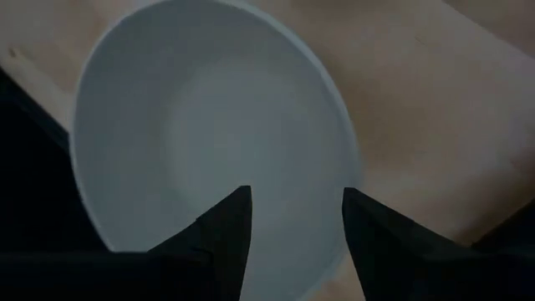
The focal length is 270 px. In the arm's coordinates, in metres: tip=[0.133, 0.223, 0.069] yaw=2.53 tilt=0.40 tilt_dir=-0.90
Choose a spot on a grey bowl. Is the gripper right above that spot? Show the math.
Grey bowl: pixel (209, 125)
Where the gripper would land: (329, 154)
Gap right in the image ≈ -0.089 m
Gap up in the image ≈ 0.014 m
Image right, in the arm's axes = (cos(yaw), sin(yaw)) = (cos(2.53), sin(2.53)) = (-0.819, 0.574)
Image up, in the arm's axes = (-sin(yaw), cos(yaw)) = (-0.574, -0.819)
Move = gap right · image right + gap up · image up = -0.089 · (-0.819, 0.574) + 0.014 · (-0.574, -0.819) = (0.065, -0.063) m
New position = tip + move = (0.133, 0.223) + (0.065, -0.063) = (0.198, 0.160) m
Length of the move = √(0.065² + (-0.063)²) = 0.091 m
Lined up (within 0.02 m)? 0.091 ≥ 0.02, so no
